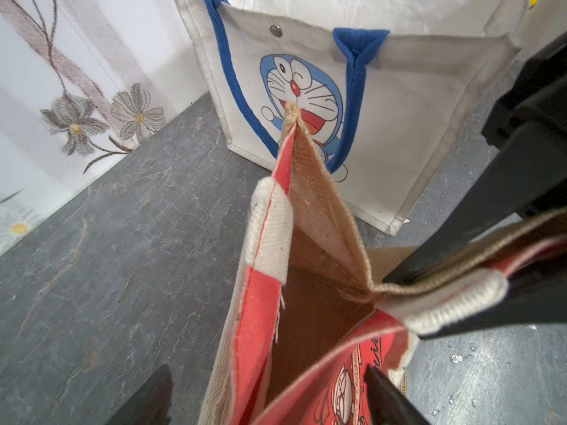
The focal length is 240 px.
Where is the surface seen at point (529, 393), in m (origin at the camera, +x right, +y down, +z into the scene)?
(0.242, 0.168, 0.250)

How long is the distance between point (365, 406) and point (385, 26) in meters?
0.33

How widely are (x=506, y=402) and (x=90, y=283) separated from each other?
1.675 feet

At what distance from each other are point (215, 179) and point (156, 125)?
218mm

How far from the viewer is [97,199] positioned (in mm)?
399

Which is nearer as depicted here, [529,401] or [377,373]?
[377,373]

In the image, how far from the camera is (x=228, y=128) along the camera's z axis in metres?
0.36

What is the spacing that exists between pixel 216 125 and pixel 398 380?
449mm

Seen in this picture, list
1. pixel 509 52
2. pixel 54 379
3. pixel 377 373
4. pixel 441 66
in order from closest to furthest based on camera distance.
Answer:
1. pixel 377 373
2. pixel 509 52
3. pixel 441 66
4. pixel 54 379

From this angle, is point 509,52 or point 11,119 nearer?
point 509,52

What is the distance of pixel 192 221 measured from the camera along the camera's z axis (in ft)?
1.18

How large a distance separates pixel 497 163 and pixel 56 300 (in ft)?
1.58

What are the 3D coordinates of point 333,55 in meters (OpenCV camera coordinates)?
(0.038, -0.113, 0.184)

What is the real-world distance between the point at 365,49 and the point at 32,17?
1.472 ft

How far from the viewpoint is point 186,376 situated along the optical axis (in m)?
0.27

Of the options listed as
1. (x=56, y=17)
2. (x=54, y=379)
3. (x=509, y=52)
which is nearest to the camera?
(x=509, y=52)

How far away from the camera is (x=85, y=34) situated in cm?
35.2

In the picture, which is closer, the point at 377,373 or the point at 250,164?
the point at 377,373

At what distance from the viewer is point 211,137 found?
438 mm

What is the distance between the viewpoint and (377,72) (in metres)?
0.18

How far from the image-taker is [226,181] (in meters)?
0.39

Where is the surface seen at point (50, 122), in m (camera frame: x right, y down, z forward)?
(-0.382, -0.137, 0.365)

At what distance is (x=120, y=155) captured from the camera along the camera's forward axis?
455mm
